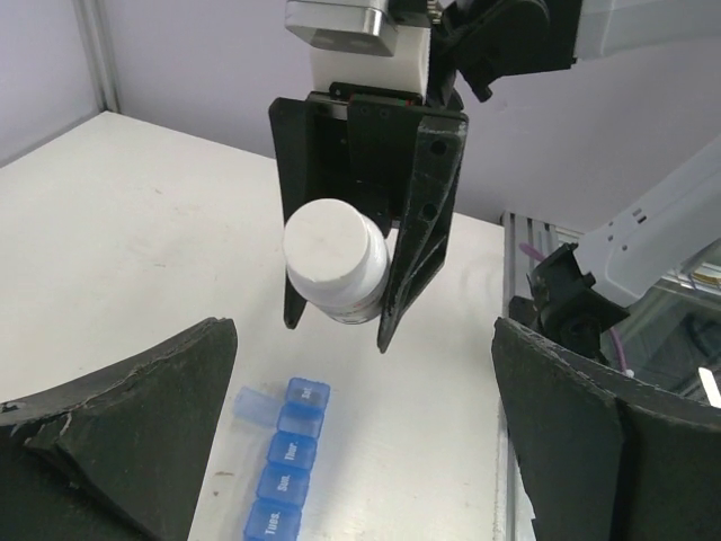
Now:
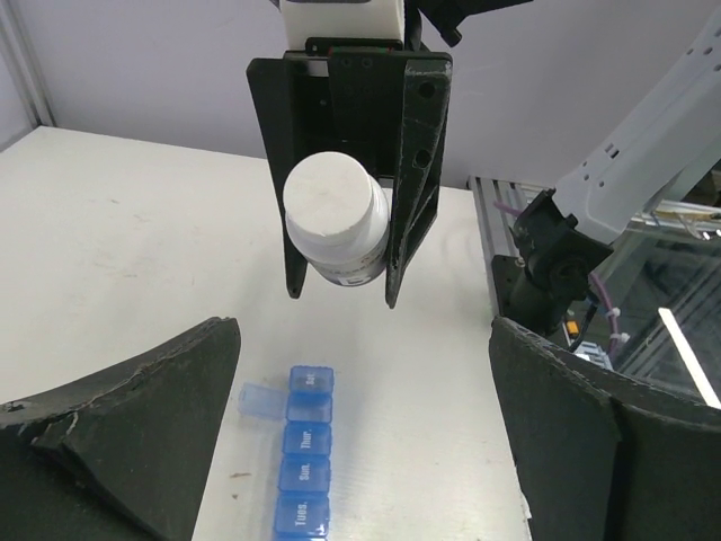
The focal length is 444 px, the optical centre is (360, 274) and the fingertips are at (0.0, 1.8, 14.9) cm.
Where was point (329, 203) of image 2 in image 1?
[325, 251]
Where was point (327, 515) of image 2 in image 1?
[297, 529]
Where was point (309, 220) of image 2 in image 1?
[303, 264]
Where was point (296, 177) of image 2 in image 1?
[298, 220]
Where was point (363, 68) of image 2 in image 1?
[380, 118]
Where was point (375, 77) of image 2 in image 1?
[391, 127]
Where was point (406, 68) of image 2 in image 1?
[419, 124]
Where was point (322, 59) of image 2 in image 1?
[343, 104]
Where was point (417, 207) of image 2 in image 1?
[420, 257]
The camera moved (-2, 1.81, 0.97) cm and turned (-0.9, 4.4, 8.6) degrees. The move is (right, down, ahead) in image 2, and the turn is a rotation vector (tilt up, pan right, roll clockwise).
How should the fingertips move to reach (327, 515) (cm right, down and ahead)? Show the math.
In image 1: (297, 529)
Lens distortion: small
Corrected for the turn = (297, 529) rotated by (0.9, -4.4, -8.6) degrees = (301, 532)
Shift in x = 301 - 327 = -26 px
Pixels from centre = 301 - 360 = -59 px
Depth = (focal length · move right - pixels from centre · move ahead) / shift = (444 · (-2) - (-59) · 0.97) / (-26) = (-888 - (-57.23)) / (-26) = -830.77 / (-26) = 32.0 cm
Right of the camera ≈ -2.5 cm
Down from the camera ≈ 17.6 cm
From the fingertips = (right, down, depth) - fingertips = (-2.5, 17.6, 32.0) - (0.0, 1.8, 14.9) = (-2.5, 15.8, 17.1) cm
Would closing now pinch that exact spot? no
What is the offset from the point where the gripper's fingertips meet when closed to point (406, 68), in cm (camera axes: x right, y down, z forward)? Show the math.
In image 1: (419, 124)
Lens distortion: small
Corrected for the turn = (419, 124) rotated by (0.9, -4.4, -8.6) degrees = (361, 112)
Shift in x = 361 - 406 = -45 px
Pixels from centre = 361 - 360 = 1 px
Depth = (focal length · move right - pixels from centre · move ahead) / shift = (444 · (-2) - 1 · 0.97) / (-45) = (-888 - 0.97) / (-45) = -888.97 / (-45) = 19.8 cm
Right of the camera = (x - centre x) · depth / focal length = (406 - 360) · 19.8 / 444 = 2.1 cm
Down from the camera = (y - centre y) · depth / focal length = (68 - 274) · 19.8 / 444 = -9.2 cm
From the fingertips = (right, down, depth) - fingertips = (2.1, -9.2, 19.8) - (0.0, 1.8, 14.9) = (2.1, -11.0, 4.9) cm
Would closing now pinch that exact spot? no
